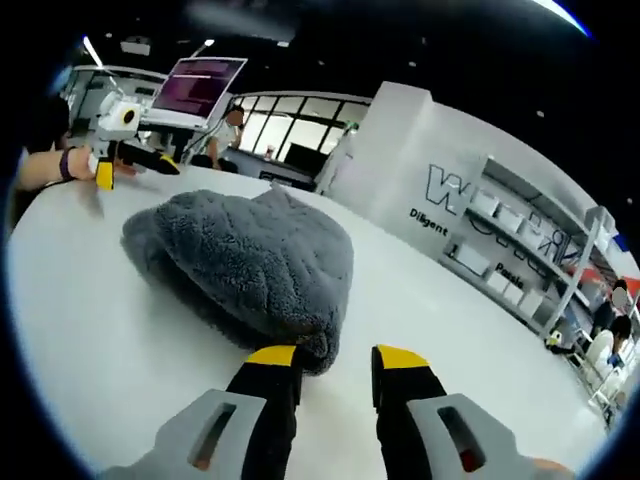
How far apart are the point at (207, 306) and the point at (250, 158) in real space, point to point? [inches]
~93.0 in
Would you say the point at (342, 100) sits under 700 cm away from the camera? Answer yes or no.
yes
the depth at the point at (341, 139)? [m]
~2.459 m
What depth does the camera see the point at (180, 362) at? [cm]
~9.4 cm
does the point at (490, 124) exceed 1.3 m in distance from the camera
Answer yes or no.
yes
